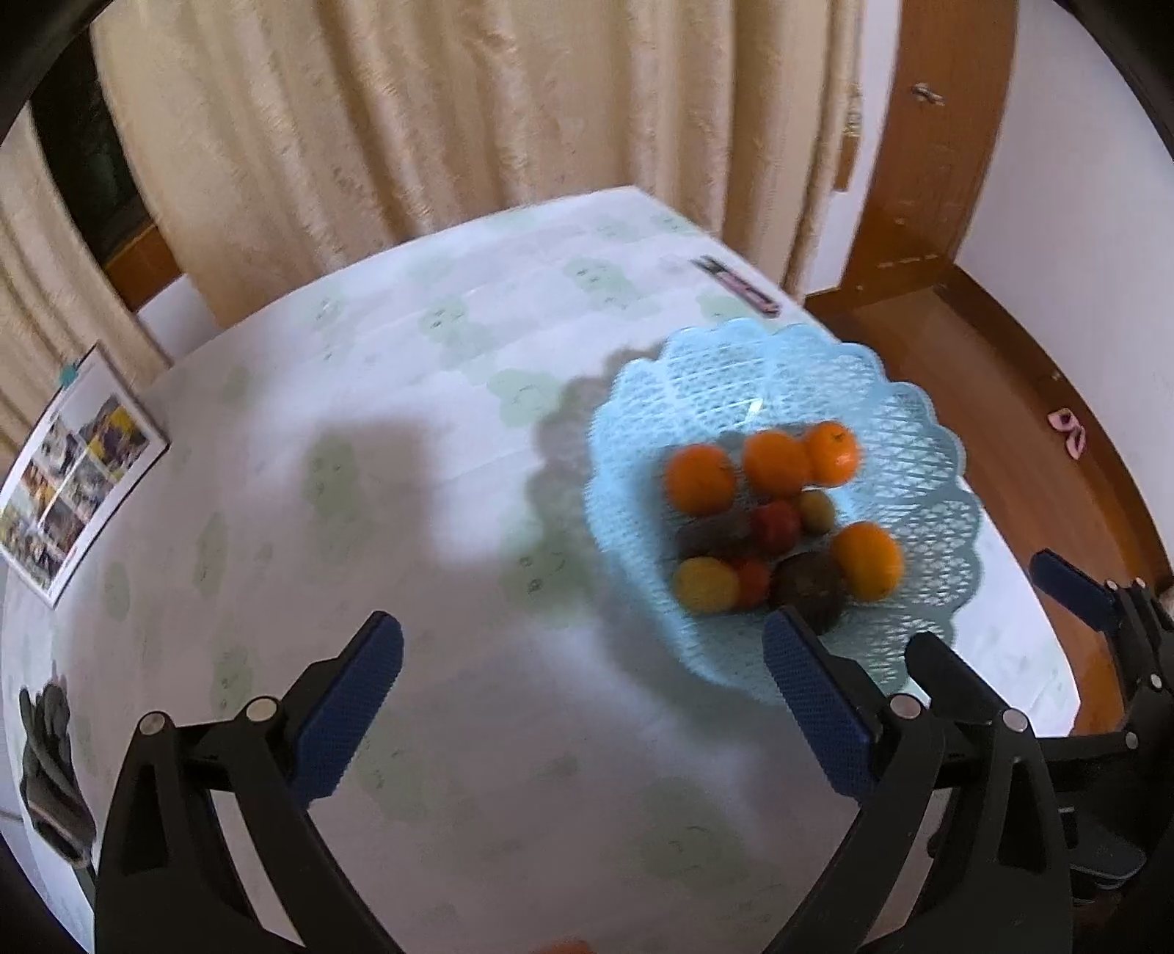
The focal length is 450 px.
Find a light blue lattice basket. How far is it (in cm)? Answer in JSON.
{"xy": [727, 382], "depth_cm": 25.8}
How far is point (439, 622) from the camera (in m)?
0.22
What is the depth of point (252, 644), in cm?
21.5
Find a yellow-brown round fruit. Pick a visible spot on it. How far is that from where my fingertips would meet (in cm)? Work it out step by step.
Where the fingertips would meet: at (582, 602), depth ≈ 13.1 cm
Yellow-brown round fruit: at (706, 584), depth ≈ 18.8 cm
Ahead = object depth − fingertip depth = 18.8 − 13.1 = 5.7 cm
Right of the fingertips ≈ 5.4 cm
Down from the fingertips ≈ 0.9 cm
Distance = √(ahead² + right² + down²) = √(5.7² + 5.4² + 0.9²) = 7.9 cm
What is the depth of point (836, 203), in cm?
96.2
